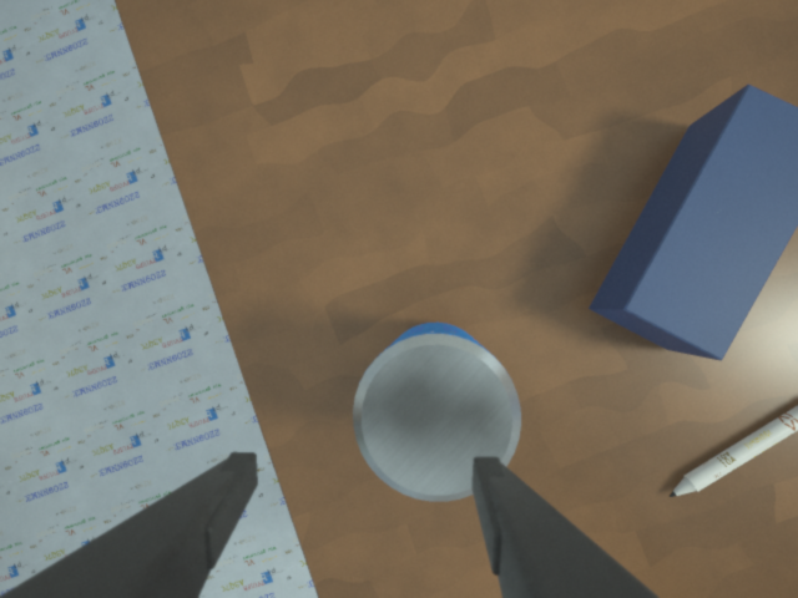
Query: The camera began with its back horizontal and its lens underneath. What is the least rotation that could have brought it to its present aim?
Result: 4 degrees
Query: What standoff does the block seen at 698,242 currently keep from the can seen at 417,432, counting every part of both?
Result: 7.1 centimetres
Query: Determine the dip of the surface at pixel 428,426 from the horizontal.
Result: 0 degrees
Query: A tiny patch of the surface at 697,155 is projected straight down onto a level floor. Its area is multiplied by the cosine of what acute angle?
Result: 90 degrees
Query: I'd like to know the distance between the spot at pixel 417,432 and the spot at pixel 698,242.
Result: 17.4 centimetres
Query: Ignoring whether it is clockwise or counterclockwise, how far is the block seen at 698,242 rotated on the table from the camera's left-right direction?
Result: 62 degrees
